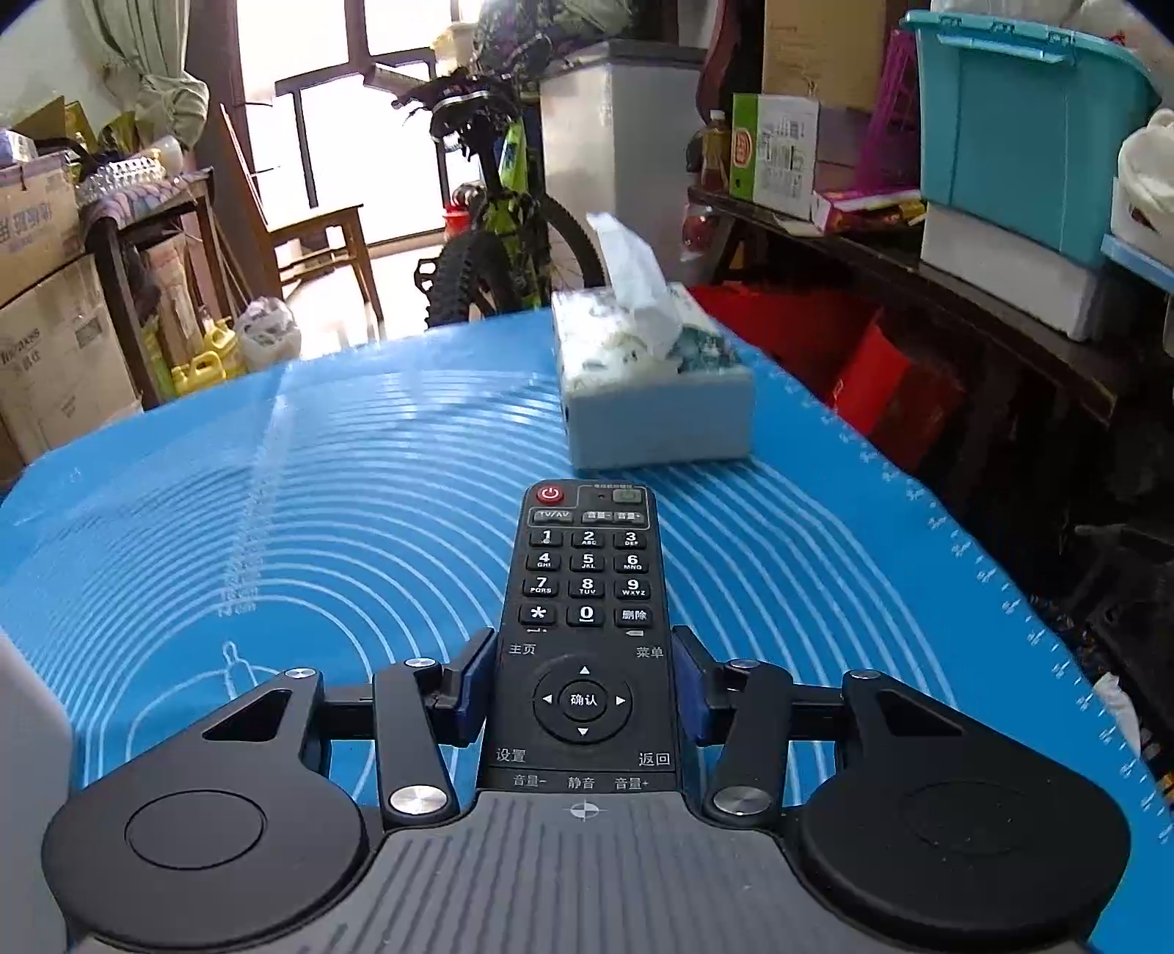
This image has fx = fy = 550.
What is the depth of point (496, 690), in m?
0.108
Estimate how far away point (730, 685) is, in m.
0.093
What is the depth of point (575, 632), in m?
0.119
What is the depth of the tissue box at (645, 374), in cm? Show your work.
Real size ≈ 8.8 cm
Opposite edges: (559, 382), (745, 366)
Size in pixels = √((745 − 559)² + (382 − 366)²) = 187 px
Distance from the camera = focal length × real size ÷ size in pixels = 550 × 8.8 ÷ 187 = 25.9 cm
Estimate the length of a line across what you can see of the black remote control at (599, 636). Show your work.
Real size ≈ 3.7 cm
Opposite edges: (499, 634), (669, 639)
Size in pixels = √((669 − 499)² + (639 − 634)²) = 170 px
